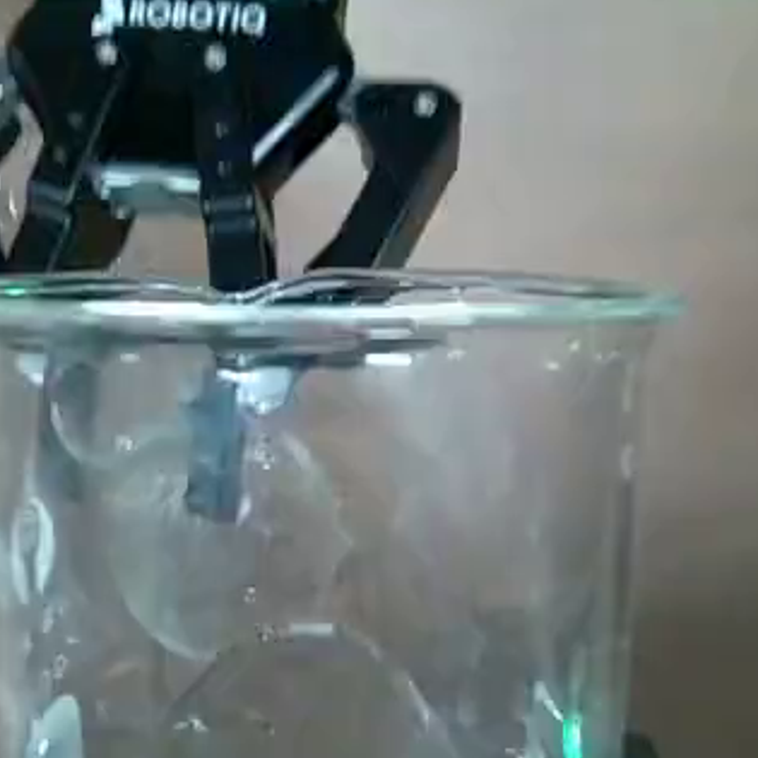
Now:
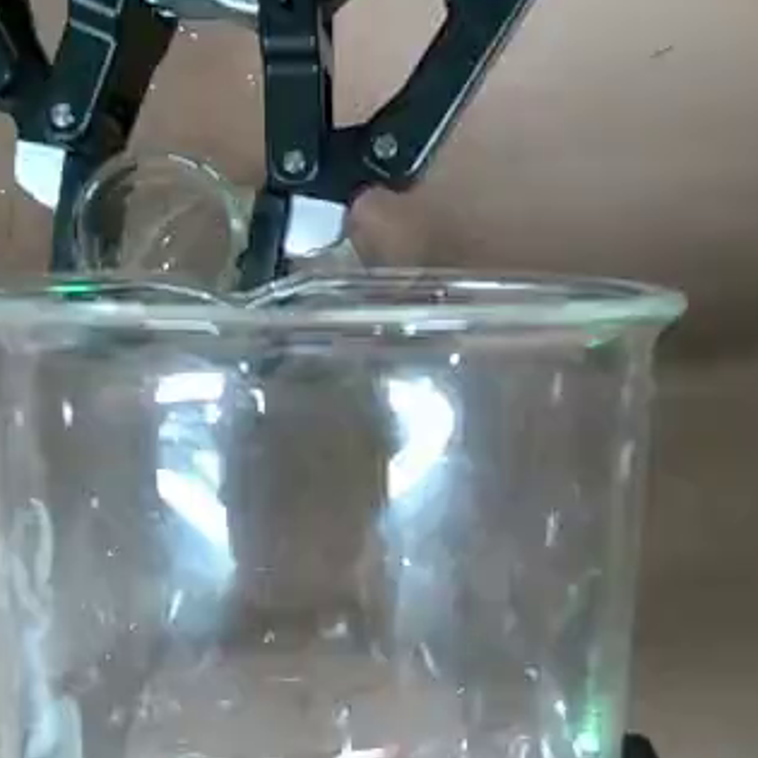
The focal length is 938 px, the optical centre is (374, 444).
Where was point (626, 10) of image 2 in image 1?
[579, 271]
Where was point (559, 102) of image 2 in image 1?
hidden
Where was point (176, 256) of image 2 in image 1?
hidden
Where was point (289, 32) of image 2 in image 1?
moved
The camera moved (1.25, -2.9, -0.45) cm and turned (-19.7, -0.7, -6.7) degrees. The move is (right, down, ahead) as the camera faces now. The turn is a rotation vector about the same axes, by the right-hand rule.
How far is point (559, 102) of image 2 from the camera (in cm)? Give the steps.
Match in image 1: hidden, so can't triangulate
Depth ≈ 38.2 cm
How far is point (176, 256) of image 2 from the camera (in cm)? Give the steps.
Match in image 1: hidden, so can't triangulate
Depth ≈ 33.7 cm
